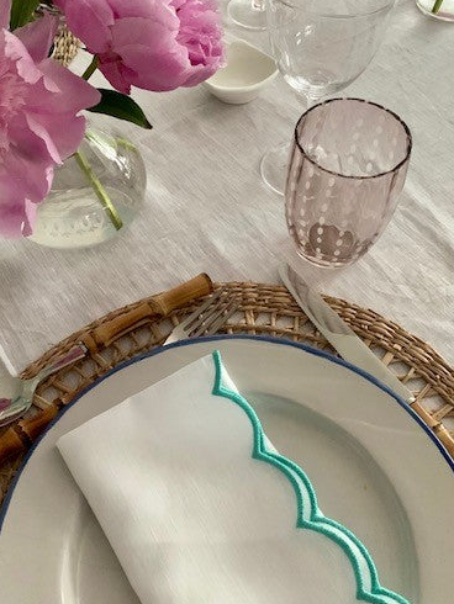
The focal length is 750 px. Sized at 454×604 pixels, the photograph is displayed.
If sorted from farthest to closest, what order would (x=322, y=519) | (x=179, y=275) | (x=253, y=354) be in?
(x=179, y=275)
(x=253, y=354)
(x=322, y=519)

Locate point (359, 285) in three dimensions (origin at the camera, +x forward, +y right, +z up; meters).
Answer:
(0.59, 0.10, 0.01)

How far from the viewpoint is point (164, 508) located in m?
0.43

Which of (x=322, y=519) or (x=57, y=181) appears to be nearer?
(x=322, y=519)

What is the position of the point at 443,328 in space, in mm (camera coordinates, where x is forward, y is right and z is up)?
(571, 163, -20)

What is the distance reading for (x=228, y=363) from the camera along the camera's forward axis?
0.50 m

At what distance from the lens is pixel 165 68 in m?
0.41

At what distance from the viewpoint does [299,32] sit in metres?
0.59

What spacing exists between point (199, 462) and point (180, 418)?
3 cm

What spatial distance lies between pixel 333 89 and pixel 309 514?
1.26 feet

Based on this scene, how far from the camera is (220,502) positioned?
42cm

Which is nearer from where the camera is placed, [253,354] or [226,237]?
[253,354]

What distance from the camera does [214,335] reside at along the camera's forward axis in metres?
0.51

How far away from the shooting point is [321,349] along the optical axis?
1.72ft

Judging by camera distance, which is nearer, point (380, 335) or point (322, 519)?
point (322, 519)

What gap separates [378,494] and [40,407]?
0.75 ft

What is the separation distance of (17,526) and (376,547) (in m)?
0.21

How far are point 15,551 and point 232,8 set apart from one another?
0.61 m

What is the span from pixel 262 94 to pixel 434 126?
166 mm

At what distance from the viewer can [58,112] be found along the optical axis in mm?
413

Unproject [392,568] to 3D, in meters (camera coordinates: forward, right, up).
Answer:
(0.43, 0.09, -0.15)

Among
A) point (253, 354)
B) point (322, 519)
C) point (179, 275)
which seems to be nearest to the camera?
point (322, 519)

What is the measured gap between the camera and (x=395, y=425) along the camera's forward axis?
462 mm
